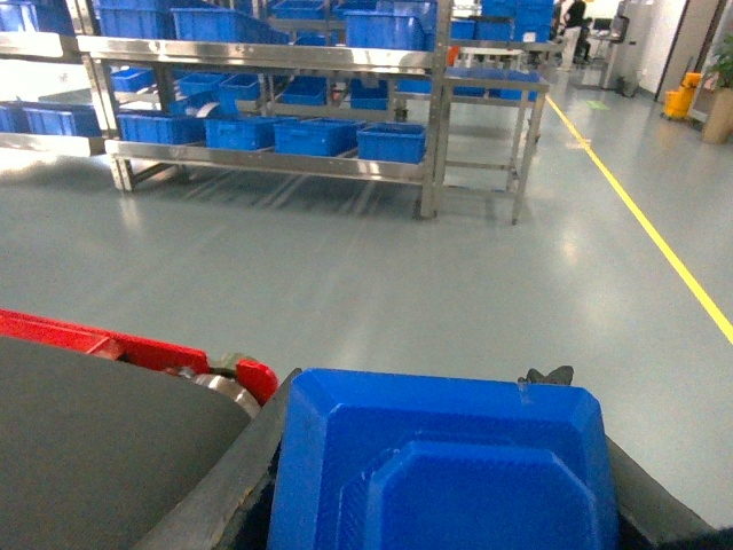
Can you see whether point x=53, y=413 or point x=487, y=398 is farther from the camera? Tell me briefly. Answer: For point x=53, y=413 versus point x=487, y=398, the deeper object is point x=53, y=413.
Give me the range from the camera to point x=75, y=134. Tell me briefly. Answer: From the lens, point x=75, y=134 is about 2.745m away.
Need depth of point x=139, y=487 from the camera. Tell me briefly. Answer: From where the picture was taken, point x=139, y=487 is about 0.323m away.
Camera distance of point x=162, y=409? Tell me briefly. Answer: The z-distance from the camera to point x=162, y=409 is 0.376m.
